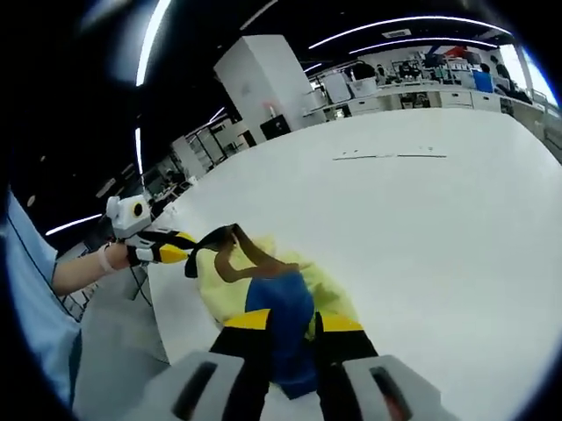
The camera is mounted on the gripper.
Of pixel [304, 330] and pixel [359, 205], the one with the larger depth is pixel [359, 205].
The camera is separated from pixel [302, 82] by 2489 mm.
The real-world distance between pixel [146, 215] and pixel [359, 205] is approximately 377 mm.
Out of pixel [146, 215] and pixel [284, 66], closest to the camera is pixel [146, 215].
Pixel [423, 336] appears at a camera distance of 105 mm.
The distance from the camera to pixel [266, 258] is 201 mm.
